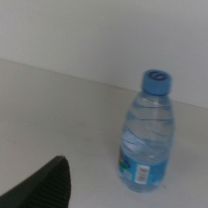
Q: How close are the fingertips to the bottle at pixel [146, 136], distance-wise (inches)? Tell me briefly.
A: I estimate 7.0 inches.
